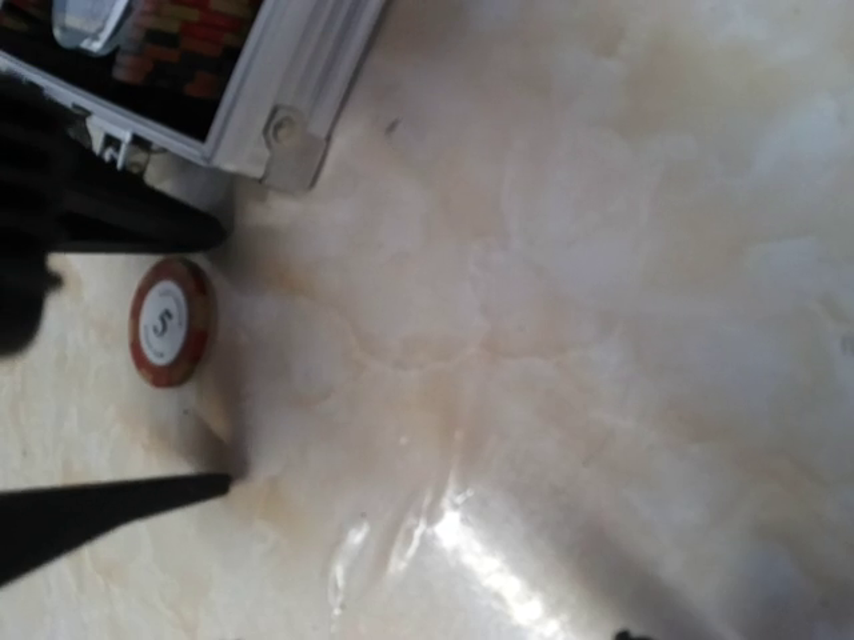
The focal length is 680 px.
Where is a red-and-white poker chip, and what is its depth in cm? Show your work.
Pixel: (174, 307)
Endpoints: (172, 259), (172, 386)
Size in pixels = 386 − 259 = 127 px
True size ≈ 3.8 cm
Depth = focal length × true size / size in pixels = 680 × 3.8 / 127 = 20.3 cm
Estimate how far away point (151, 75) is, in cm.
14.9
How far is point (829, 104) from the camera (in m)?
0.104
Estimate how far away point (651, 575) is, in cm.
11.4
